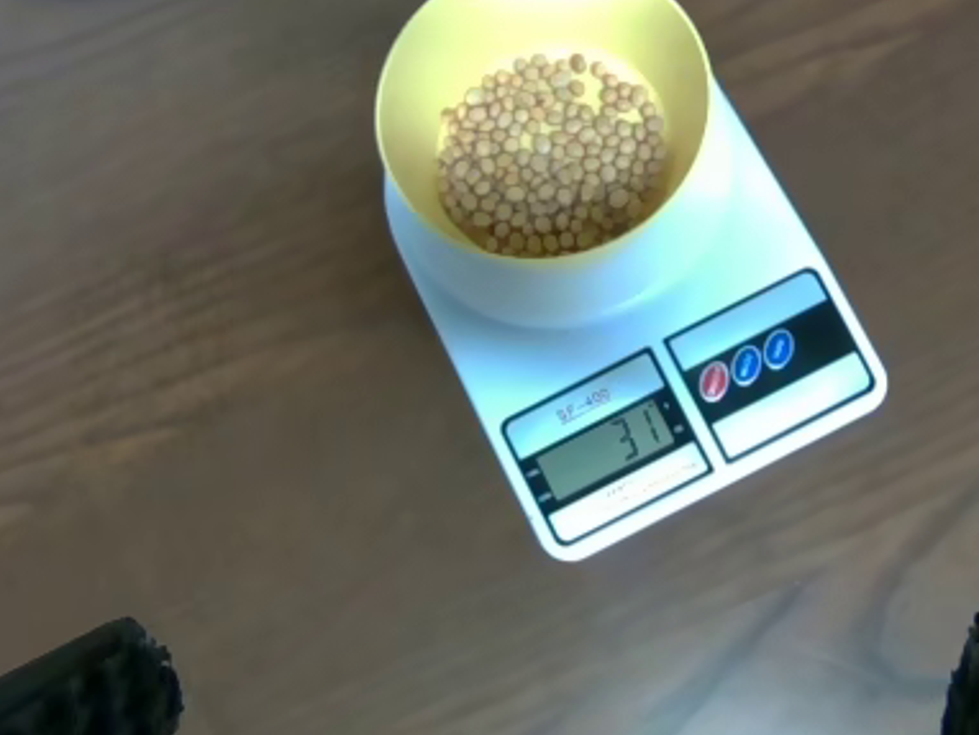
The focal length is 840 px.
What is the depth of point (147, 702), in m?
0.10
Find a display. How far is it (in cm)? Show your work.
Pixel: (608, 434)
Edges: (545, 480), (665, 420)
Apparent span = sqrt((665 - 545)^2 + (480 - 420)^2) = 134 px
True span: about 5.2 cm
Depth = focal length * true span / apparent span = 840 * 5.2 / 134 = 32.6 cm
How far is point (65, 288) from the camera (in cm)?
38.3
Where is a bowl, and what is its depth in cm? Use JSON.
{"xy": [508, 1], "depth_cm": 31.3}
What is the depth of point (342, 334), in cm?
36.7
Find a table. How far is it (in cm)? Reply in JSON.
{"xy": [47, 311], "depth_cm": 38.1}
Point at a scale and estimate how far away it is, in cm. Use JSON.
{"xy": [793, 231], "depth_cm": 33.5}
